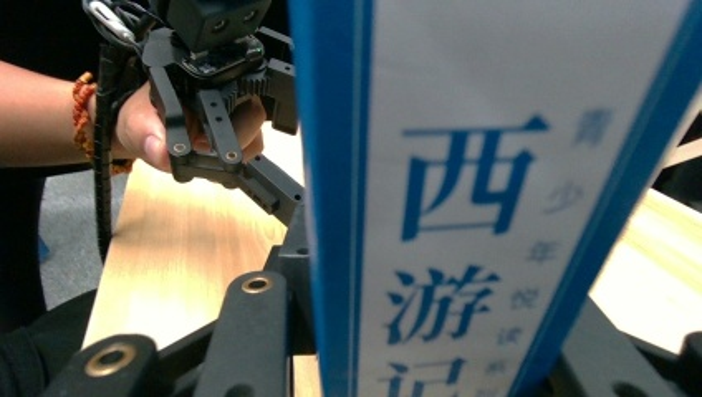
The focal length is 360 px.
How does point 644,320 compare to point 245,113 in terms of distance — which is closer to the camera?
point 245,113

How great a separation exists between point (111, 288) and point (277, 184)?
17.5cm

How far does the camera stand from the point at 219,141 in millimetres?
168

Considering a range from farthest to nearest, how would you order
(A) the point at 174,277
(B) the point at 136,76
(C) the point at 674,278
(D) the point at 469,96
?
(C) the point at 674,278 → (A) the point at 174,277 → (B) the point at 136,76 → (D) the point at 469,96

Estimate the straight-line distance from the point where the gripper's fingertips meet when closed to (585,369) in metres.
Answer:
0.068

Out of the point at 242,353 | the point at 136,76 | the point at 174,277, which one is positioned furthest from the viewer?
the point at 174,277

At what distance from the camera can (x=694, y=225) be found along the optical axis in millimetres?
381

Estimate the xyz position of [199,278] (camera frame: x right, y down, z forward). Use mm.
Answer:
(-111, 59, 264)

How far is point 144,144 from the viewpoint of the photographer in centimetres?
19.2

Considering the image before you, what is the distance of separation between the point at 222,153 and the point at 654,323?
32.2 centimetres

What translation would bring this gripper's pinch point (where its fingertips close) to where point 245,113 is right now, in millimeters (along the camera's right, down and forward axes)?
(-72, -58, 103)

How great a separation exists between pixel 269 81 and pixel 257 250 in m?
0.144

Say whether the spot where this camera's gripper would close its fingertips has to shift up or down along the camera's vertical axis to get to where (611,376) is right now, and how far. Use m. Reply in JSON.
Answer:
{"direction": "down", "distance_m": 0.019}

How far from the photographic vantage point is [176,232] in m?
0.304

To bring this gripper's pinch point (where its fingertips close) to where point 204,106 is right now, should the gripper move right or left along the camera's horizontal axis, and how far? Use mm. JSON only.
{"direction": "left", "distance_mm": 81}

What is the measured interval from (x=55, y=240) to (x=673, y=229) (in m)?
1.520

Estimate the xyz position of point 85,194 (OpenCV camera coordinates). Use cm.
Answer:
(-103.0, -1.5, 138.7)

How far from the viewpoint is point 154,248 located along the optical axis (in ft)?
0.936

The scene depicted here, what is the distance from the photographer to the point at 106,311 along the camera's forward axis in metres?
0.233

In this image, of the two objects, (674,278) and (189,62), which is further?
(674,278)

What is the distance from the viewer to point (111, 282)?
0.831ft

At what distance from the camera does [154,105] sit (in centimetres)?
18.7

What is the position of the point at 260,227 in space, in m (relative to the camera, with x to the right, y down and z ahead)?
(-0.080, 0.026, 0.320)

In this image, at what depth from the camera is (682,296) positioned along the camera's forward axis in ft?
0.955

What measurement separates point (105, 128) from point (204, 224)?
0.372ft

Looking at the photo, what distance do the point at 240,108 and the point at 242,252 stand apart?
127 mm

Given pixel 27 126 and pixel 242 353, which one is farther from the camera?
pixel 27 126
